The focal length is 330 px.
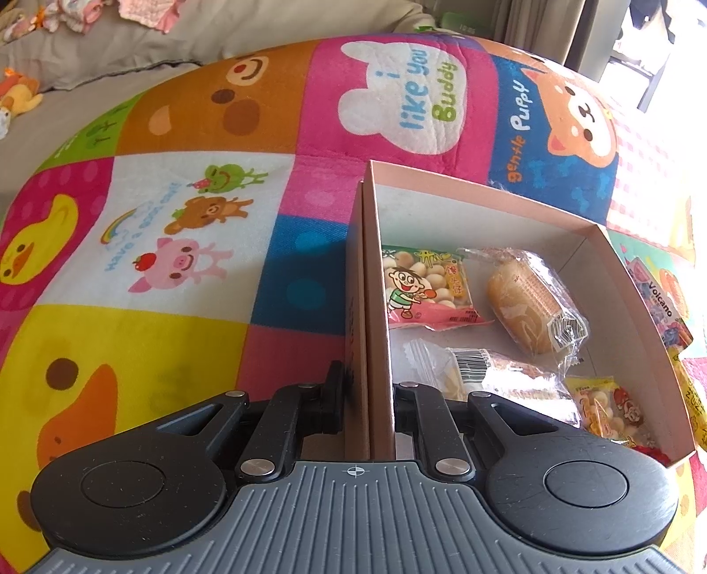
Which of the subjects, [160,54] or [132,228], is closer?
[132,228]

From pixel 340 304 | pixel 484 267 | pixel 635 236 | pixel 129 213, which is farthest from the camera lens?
pixel 635 236

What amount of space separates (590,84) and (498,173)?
0.27 meters

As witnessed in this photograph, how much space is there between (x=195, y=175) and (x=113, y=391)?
0.724 ft

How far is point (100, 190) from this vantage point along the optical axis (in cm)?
26.0

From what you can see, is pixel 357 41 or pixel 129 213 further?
pixel 357 41

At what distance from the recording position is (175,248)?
0.21 metres

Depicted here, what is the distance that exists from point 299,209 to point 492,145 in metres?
0.22

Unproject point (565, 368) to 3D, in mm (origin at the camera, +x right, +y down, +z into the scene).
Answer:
(121, 44, 158)

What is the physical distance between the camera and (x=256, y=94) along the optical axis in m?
0.27

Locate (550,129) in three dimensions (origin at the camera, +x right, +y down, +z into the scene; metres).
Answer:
(0.227, -0.188, 0.299)

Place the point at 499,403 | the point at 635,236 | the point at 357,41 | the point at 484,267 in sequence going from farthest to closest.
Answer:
the point at 635,236, the point at 357,41, the point at 484,267, the point at 499,403

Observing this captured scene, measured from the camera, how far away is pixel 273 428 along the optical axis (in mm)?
74

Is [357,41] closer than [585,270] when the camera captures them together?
No

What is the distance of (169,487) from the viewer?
4.8 centimetres

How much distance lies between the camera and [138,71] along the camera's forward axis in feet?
2.16

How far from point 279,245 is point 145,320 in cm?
10.1

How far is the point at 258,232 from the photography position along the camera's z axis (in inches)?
8.82

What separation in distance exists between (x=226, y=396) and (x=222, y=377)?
0.226ft

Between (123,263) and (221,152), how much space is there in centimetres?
14.5

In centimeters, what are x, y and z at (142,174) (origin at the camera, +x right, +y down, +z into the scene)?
(-21.2, -11.7, 26.7)

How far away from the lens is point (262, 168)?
0.944ft

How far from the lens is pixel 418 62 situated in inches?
11.01
